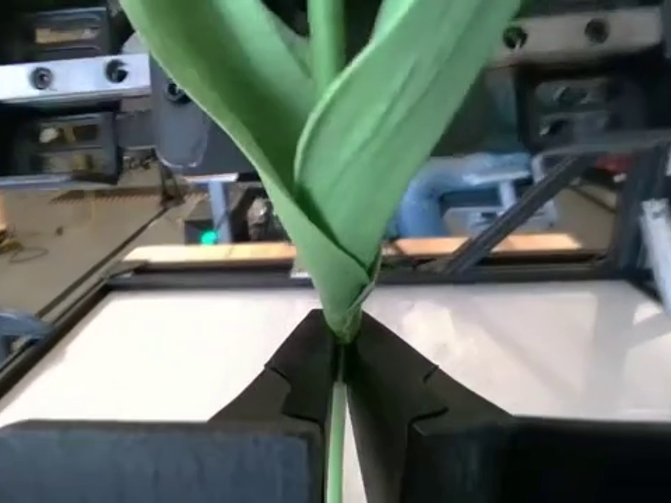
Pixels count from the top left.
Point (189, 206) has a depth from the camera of three hundred ninety-four centimetres.
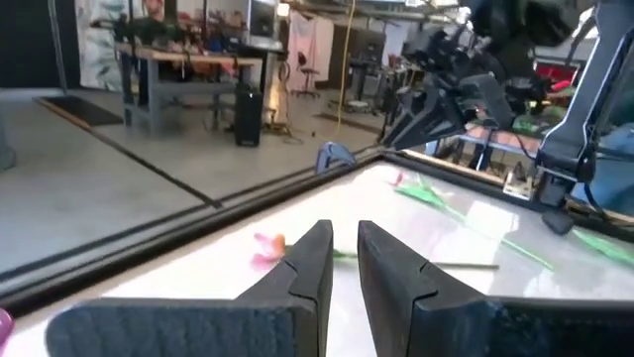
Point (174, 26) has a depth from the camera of three hundred twenty-nine centimetres.
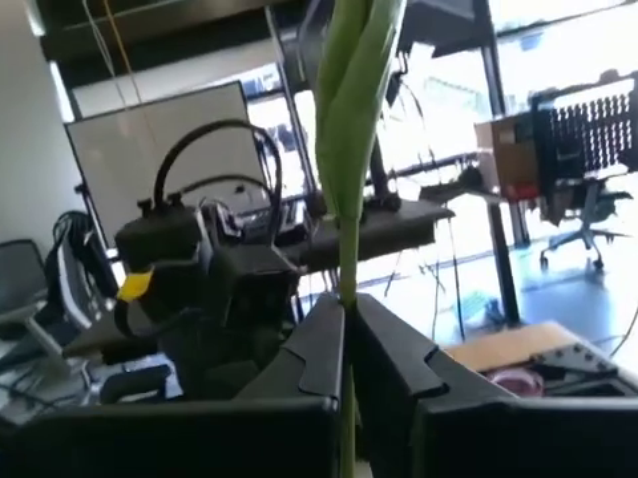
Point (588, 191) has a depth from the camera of two hundred eighty-five centimetres.
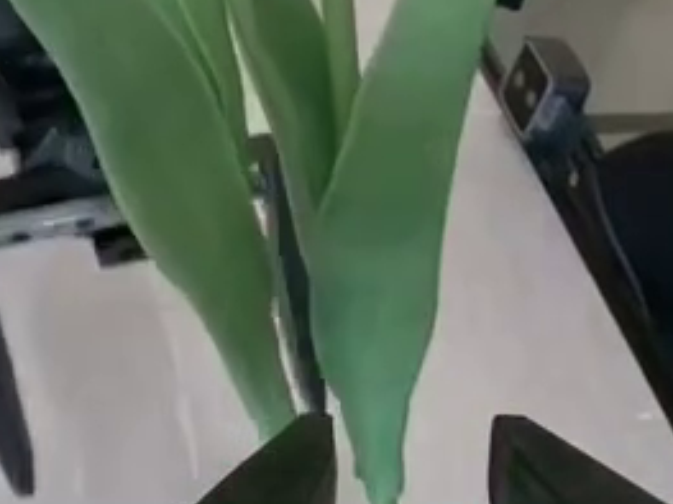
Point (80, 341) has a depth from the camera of thirty-six centimetres.
